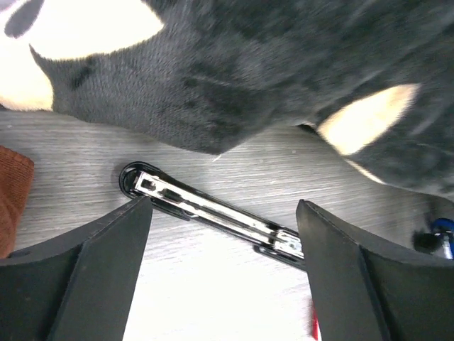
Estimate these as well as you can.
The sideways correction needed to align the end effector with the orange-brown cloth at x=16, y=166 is 12.6 centimetres left.
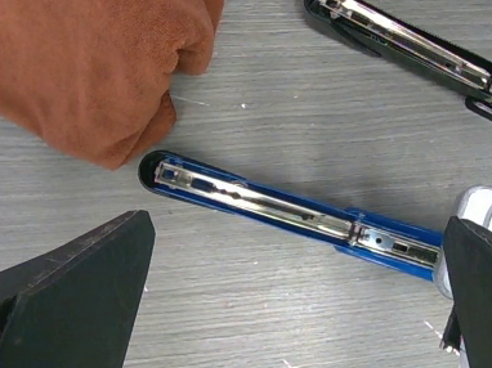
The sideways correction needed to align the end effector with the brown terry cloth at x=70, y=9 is 11.8 centimetres left.
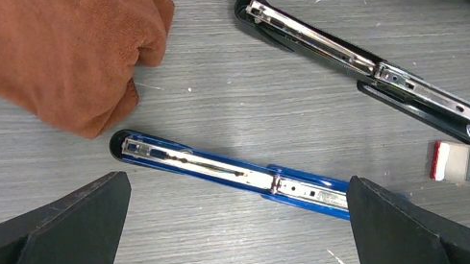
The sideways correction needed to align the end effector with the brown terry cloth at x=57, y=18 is 12.3 centimetres left.
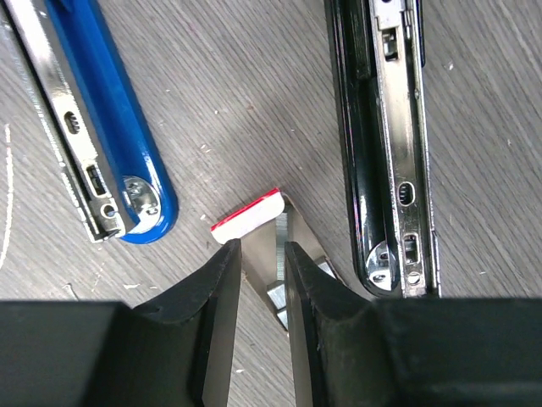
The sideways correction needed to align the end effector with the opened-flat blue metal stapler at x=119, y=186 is 5.8 centimetres left.
